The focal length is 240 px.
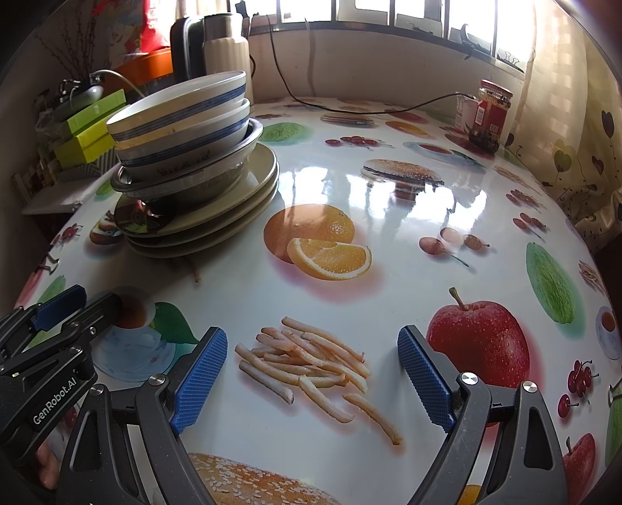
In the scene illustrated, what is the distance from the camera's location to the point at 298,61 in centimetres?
44.7

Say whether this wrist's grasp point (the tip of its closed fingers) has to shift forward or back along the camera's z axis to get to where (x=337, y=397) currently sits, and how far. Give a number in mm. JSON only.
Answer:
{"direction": "back", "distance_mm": 29}

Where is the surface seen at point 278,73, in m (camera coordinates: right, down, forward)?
(-0.083, -0.498, 0.474)

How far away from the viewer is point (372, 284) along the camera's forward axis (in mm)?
141

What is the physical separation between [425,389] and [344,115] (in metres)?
0.438

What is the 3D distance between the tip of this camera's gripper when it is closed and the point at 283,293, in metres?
0.027

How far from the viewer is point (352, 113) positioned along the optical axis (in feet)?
1.284

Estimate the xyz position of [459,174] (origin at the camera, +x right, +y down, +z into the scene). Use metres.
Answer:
(0.184, -0.110, 0.239)

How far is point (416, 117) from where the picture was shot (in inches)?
16.29

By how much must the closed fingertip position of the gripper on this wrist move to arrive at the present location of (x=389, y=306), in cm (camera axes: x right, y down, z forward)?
(4.4, -1.2, 0.1)

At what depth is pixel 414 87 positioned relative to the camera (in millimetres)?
438

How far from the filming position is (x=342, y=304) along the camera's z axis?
13.3 centimetres

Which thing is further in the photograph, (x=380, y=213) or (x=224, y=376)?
(x=380, y=213)

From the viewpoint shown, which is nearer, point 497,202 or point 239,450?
point 239,450

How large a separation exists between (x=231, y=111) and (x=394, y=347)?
171 millimetres

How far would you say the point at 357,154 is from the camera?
257mm

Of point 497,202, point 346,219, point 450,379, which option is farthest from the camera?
point 497,202

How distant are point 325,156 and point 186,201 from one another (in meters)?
0.168

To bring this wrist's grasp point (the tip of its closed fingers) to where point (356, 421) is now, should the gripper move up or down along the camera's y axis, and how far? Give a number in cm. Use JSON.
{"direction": "down", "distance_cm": 3.6}

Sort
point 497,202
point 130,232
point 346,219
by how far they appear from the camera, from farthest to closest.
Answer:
point 497,202, point 346,219, point 130,232

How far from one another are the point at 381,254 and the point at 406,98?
55.4 centimetres

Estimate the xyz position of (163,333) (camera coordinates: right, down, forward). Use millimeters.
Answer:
(-89, 42, 119)

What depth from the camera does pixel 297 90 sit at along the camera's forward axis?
508 millimetres

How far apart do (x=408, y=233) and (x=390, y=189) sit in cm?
6.0

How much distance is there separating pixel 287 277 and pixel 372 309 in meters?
0.055

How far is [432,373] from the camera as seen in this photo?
73 millimetres
